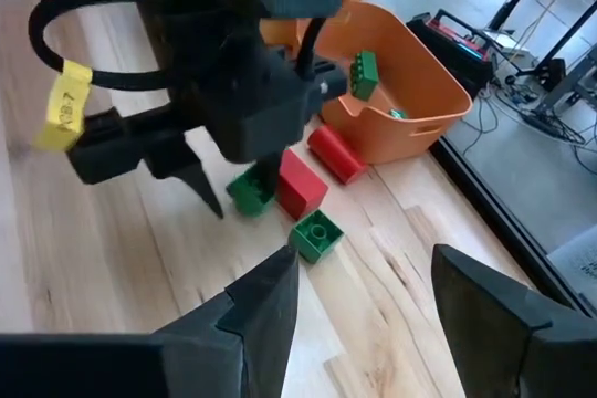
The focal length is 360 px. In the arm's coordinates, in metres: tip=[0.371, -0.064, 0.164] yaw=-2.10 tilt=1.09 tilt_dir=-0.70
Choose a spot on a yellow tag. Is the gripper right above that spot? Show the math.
Yellow tag: pixel (64, 104)
Going straight down, the gripper lands at: (268, 390)
Error right in the image ≈ -0.129 m
Error up in the image ≈ 0.086 m
Image right, in the arm's axes = (cos(yaw), sin(yaw)) = (cos(-2.10), sin(-2.10)) = (-0.505, -0.863)
Image up, in the arm's axes = (-sin(yaw), cos(yaw)) = (0.863, -0.505)
Move = error right · image right + error up · image up = -0.129 · (-0.505, -0.863) + 0.086 · (0.863, -0.505) = (0.139, 0.068) m
Goal = tip + move = (0.371, -0.064) + (0.139, 0.068) = (0.510, 0.004) m
Distance to move = √(0.139² + 0.068²) = 0.155 m
Lined up (within 0.02 m)? 0.155 ≥ 0.02, so no
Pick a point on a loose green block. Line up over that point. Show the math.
Loose green block: pixel (315, 234)
Going straight down, the gripper lands at: (268, 390)
Error right in the image ≈ 0.024 m
Error up in the image ≈ 0.117 m
Image right, in the arm's axes = (cos(yaw), sin(yaw)) = (cos(-2.10), sin(-2.10)) = (-0.505, -0.863)
Image up, in the arm's axes = (-sin(yaw), cos(yaw)) = (0.863, -0.505)
Move = error right · image right + error up · image up = 0.024 · (-0.505, -0.863) + 0.117 · (0.863, -0.505) = (0.089, -0.080) m
Goal = tip + move = (0.371, -0.064) + (0.089, -0.080) = (0.460, -0.144) m
Distance to move = √(0.089² + (-0.080)²) = 0.120 m
Already lined up (within 0.02 m)? 0.120 ≥ 0.02, so no
